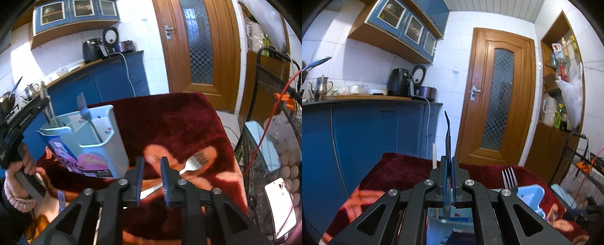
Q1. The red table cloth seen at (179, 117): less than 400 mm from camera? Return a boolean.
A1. True

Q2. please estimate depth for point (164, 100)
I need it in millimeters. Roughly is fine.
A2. 369 mm.

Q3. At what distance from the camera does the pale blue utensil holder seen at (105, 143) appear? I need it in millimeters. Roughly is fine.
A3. 155 mm.

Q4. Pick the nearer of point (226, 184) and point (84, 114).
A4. Point (226, 184).

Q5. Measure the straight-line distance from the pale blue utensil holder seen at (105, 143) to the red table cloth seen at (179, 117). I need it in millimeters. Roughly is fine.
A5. 194 mm.

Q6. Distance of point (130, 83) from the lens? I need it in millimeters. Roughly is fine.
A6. 1170 mm.

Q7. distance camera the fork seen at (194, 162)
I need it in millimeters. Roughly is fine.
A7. 184 mm.

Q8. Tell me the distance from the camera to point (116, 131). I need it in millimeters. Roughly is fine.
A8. 181 mm.

